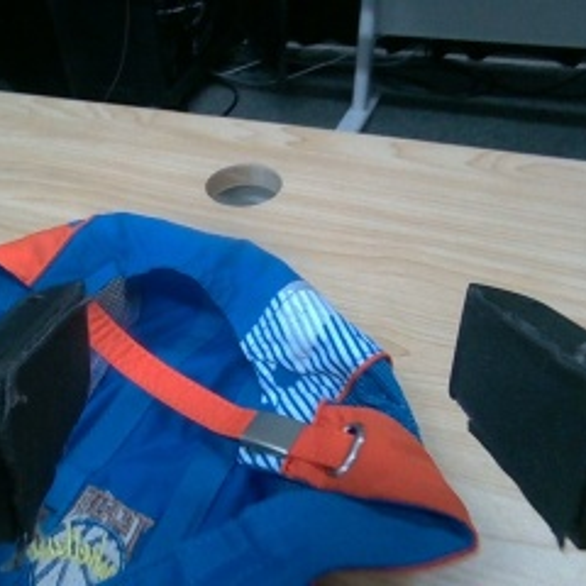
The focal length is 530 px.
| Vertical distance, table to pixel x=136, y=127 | 0 millimetres |
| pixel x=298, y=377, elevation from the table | 21 millimetres |
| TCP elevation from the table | 107 millimetres |
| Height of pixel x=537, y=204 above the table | 0 millimetres |
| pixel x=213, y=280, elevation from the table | 43 millimetres |
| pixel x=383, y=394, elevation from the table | 31 millimetres |
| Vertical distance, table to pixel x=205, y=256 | 49 millimetres |
